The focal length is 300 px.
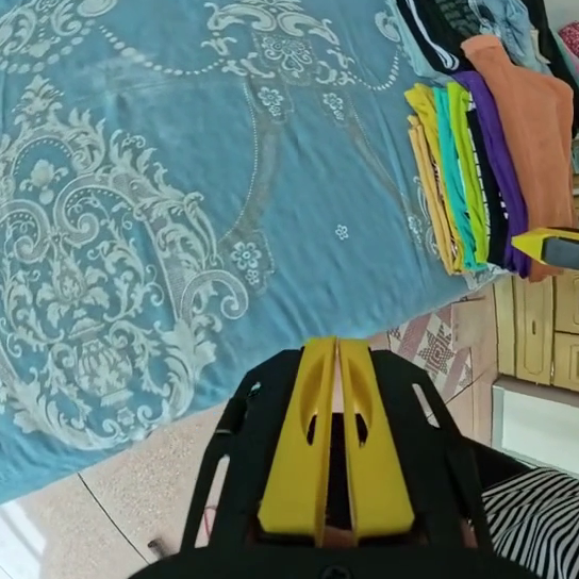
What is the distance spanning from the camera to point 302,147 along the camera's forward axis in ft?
1.766

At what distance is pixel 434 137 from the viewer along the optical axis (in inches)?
24.03

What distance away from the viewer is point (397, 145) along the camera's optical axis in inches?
24.79

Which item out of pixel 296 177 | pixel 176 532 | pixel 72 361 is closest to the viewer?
pixel 72 361

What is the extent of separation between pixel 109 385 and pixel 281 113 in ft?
1.780

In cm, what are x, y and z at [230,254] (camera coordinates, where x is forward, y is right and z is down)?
(48.0, -9.5, -5.7)

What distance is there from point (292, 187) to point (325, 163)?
91mm

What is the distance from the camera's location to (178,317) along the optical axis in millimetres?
440

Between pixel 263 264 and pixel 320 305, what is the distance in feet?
0.415

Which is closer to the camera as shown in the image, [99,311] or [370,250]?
[99,311]

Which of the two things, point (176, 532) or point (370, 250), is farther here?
point (176, 532)

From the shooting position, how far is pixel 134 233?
422 mm

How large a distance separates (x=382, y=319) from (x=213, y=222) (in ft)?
1.216

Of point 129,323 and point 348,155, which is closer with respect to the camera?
point 129,323

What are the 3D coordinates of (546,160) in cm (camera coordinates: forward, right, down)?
(41.6, 47.2, -28.5)

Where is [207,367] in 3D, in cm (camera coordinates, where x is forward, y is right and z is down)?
(44.8, -13.2, 11.7)

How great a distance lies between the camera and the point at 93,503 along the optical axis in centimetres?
88.3

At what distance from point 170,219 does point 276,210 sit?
6.86 inches

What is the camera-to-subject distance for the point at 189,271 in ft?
1.486

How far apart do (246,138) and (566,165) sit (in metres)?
0.619

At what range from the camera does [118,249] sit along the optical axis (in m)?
0.411

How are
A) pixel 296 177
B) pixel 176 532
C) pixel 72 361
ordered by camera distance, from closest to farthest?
pixel 72 361
pixel 296 177
pixel 176 532

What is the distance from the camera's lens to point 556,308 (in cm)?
162.6
